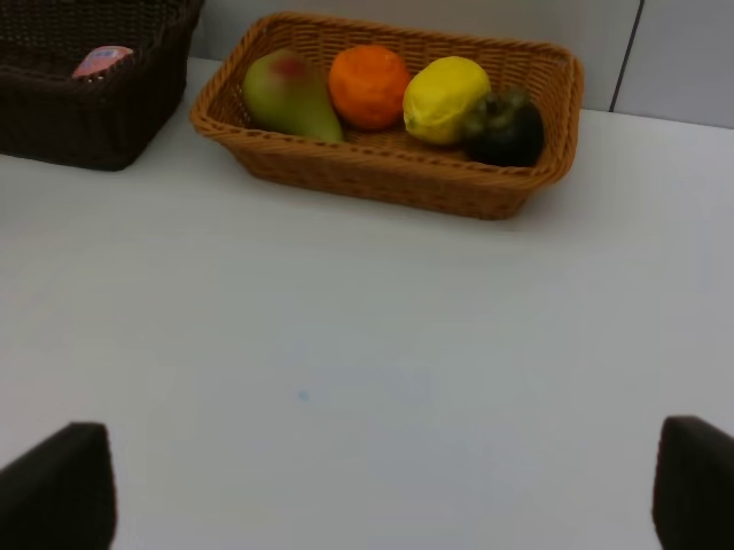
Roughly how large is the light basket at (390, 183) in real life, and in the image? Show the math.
Physical size ≈ 29.6 cm
Edge pixels: (201, 93), (577, 138)
Size in the image = √((577 - 201)² + (138 - 93)²) = 379 px
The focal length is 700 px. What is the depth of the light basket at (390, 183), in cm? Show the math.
Distance from the camera = focal length · physical size / size in the image = 700 · 29.6 / 379 = 54.7 cm
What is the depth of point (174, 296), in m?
0.495
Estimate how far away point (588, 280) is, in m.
0.516
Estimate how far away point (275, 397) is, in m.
0.441
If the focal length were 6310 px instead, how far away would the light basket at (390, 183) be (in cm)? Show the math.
Distance from the camera = focal length · physical size / size in the image = 6310 · 29.6 / 379 = 492.8 cm
